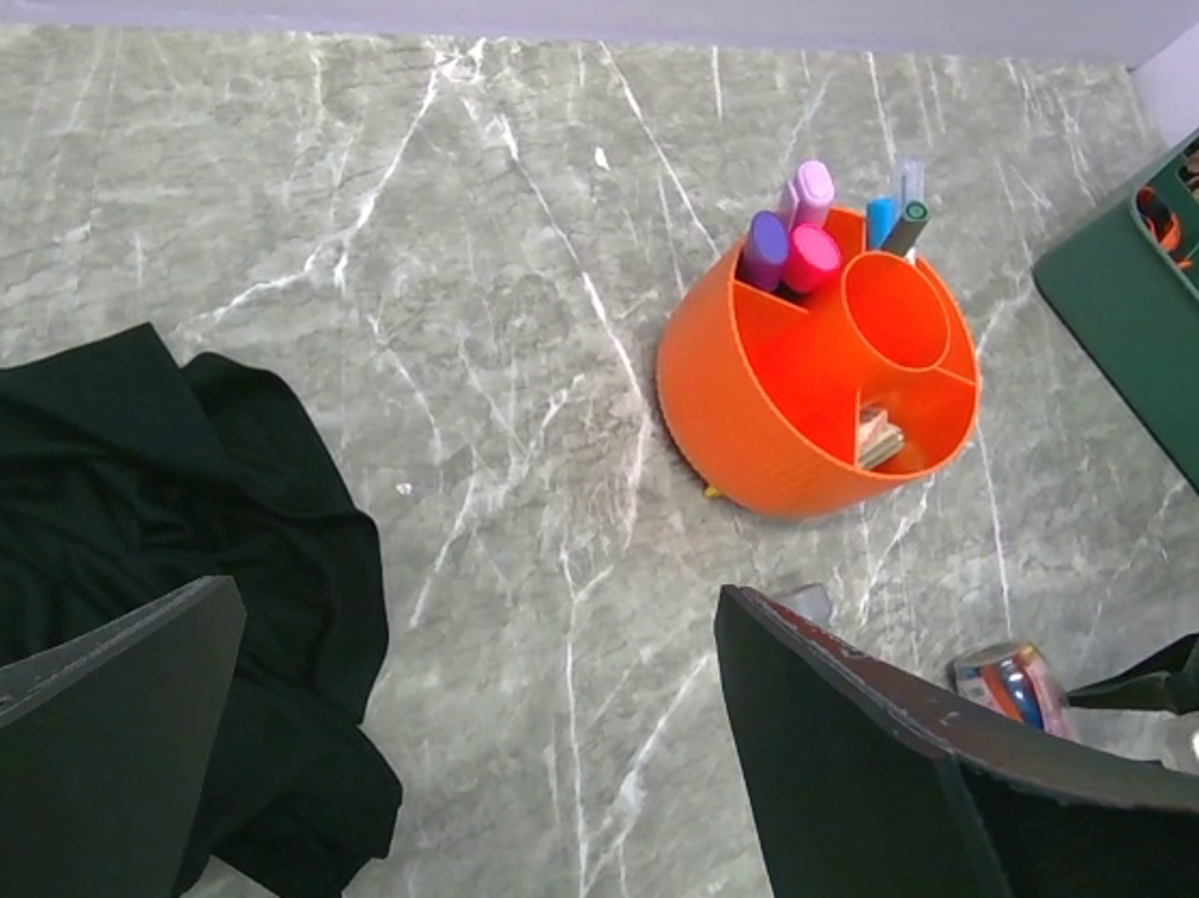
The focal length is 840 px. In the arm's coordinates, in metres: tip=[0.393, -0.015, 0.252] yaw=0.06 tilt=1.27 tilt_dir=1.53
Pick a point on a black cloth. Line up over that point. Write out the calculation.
Black cloth: pixel (7, 508)
Where the gripper would land: (332, 718)
Error right in the picture: about -0.129 m
Error up in the picture: about 0.072 m
Picture right, in the arm's axes = (cos(yaw), sin(yaw)) = (cos(0.06), sin(0.06)) = (0.998, 0.060)
Picture up, in the arm's axes = (-sin(yaw), cos(yaw)) = (-0.060, 0.998)
Move = error right * picture right + error up * picture up = -0.129 * (0.998, 0.060) + 0.072 * (-0.060, 0.998) = (-0.133, 0.064) m
Goal = tip + move = (0.393, -0.015) + (-0.133, 0.064) = (0.260, 0.049) m
Distance to move = sqrt((-0.133)^2 + 0.064^2) = 0.148 m
Lined up already (within 0.02 m)? 0.148 >= 0.02, so no
